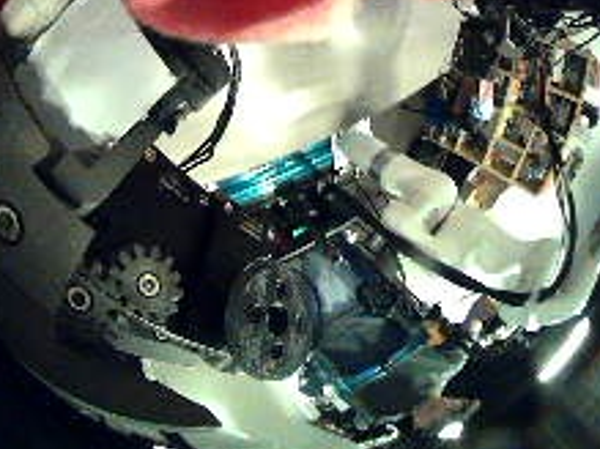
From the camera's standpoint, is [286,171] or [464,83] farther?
[464,83]

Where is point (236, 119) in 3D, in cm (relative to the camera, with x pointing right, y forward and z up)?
(-10.0, 28.6, 15.4)

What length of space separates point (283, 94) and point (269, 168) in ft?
0.774

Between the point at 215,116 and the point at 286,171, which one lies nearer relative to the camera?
the point at 215,116

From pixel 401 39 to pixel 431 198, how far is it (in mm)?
348

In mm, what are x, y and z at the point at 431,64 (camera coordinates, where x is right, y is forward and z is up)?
(386, 394, 380)

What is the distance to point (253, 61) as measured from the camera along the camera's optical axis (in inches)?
8.77

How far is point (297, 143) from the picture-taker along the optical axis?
0.379 metres

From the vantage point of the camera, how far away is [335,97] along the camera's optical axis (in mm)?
335

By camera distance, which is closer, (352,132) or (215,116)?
(215,116)

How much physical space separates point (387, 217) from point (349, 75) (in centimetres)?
29.2

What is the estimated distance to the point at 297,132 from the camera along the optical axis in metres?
0.359

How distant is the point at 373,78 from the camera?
1.117 ft

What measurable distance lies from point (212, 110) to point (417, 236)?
452mm

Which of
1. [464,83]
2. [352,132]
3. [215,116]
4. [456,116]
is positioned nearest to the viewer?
[215,116]

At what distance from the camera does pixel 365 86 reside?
0.347 metres

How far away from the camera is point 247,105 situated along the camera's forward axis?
27.5cm

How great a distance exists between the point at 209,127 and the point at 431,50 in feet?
1.920

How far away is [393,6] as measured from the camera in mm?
225

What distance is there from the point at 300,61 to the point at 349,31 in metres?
0.114

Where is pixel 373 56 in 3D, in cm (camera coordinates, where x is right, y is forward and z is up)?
(15.8, 29.9, 30.7)

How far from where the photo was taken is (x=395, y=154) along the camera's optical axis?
457mm

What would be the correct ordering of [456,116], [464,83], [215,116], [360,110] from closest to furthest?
[215,116] < [360,110] < [464,83] < [456,116]
